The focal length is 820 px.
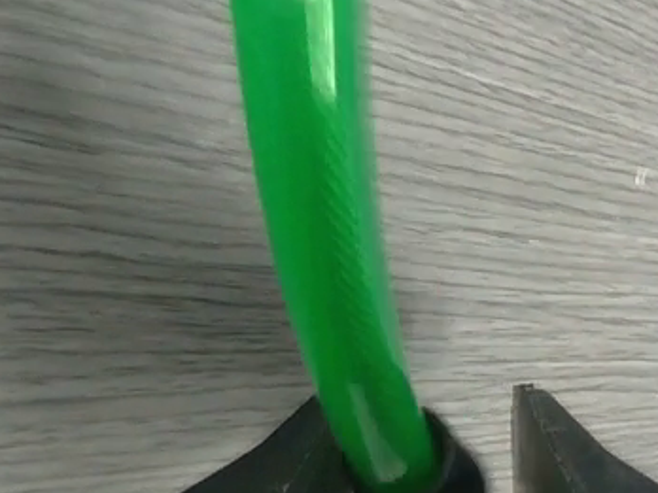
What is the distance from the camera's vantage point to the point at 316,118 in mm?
75

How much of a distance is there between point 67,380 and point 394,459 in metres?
0.05

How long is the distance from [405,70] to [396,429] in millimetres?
66

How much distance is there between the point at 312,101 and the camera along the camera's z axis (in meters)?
0.07

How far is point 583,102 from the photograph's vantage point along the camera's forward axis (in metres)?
0.16

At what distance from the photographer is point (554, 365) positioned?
0.610 feet

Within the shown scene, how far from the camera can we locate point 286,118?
7.6 centimetres

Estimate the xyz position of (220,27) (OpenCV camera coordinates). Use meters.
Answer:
(-0.015, -0.031, 0.123)

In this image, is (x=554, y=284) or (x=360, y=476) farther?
(x=554, y=284)

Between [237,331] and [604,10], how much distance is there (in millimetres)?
94

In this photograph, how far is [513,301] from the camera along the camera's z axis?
0.564 ft

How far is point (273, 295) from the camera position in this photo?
0.14 m

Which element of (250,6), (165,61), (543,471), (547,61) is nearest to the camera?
(250,6)

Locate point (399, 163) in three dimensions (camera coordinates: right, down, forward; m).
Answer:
(0.013, -0.015, 0.146)

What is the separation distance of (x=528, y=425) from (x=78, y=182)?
7.4 centimetres

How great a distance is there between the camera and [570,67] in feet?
0.52

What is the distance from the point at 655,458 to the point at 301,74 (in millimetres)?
195

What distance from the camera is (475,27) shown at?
5.67 inches

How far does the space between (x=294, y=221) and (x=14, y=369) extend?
2.51 inches

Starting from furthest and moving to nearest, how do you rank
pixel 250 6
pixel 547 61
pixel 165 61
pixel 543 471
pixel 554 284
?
pixel 554 284 > pixel 547 61 > pixel 165 61 > pixel 543 471 > pixel 250 6

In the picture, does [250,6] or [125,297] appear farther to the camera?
[125,297]

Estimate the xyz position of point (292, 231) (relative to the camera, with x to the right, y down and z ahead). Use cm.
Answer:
(-0.3, -0.1, 8.2)

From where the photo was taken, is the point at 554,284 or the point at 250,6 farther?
the point at 554,284
